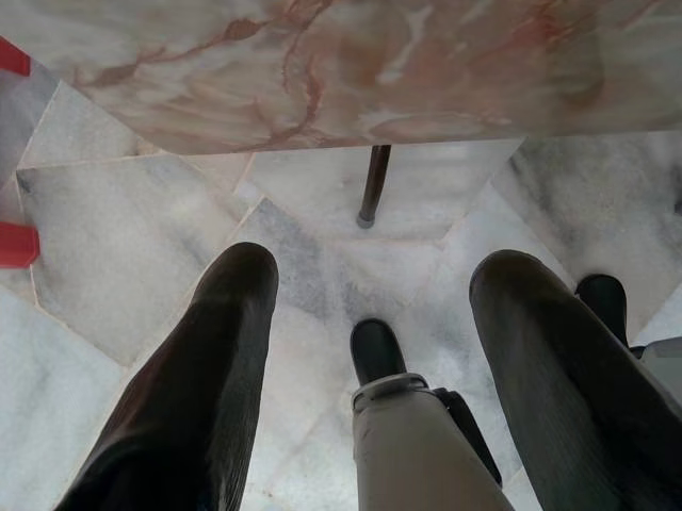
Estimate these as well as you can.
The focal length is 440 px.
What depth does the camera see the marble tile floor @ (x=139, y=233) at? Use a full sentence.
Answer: Measured from the camera, the marble tile floor @ (x=139, y=233) is 65.5 cm away.
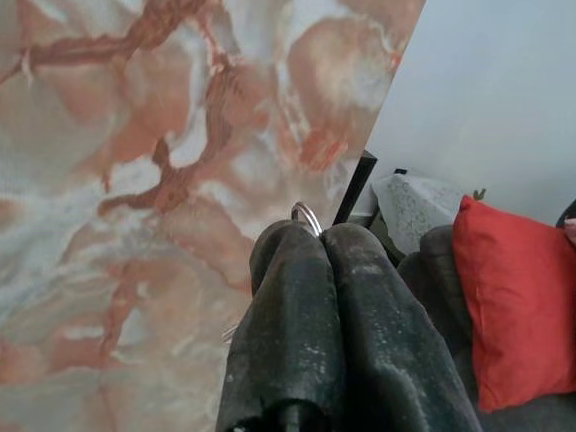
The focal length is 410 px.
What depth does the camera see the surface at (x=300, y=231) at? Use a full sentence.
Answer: Measured from the camera, the surface at (x=300, y=231) is 8.7 cm away.
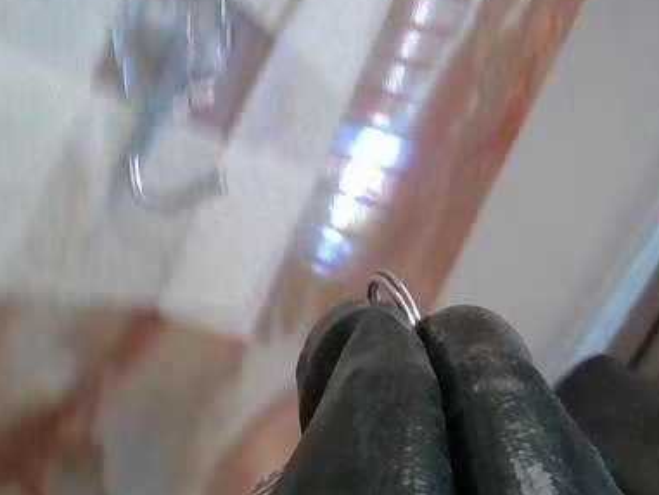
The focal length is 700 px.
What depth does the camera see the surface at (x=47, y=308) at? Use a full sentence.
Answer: Measured from the camera, the surface at (x=47, y=308) is 11.6 cm away.
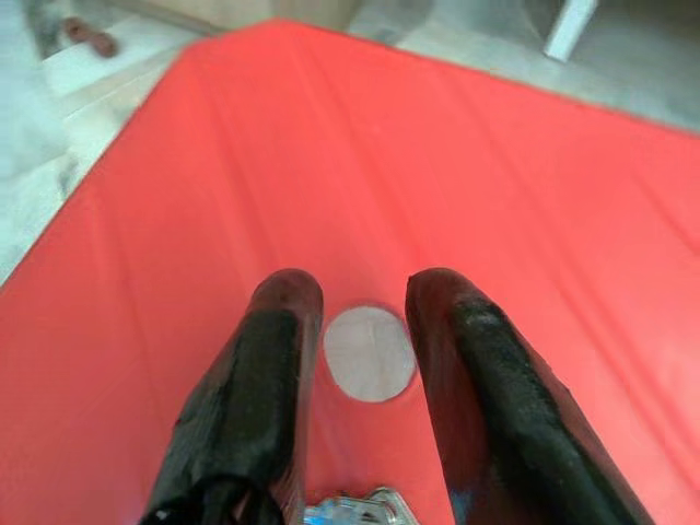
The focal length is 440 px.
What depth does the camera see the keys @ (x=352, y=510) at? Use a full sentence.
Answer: Measured from the camera, the keys @ (x=352, y=510) is 11.4 cm away.
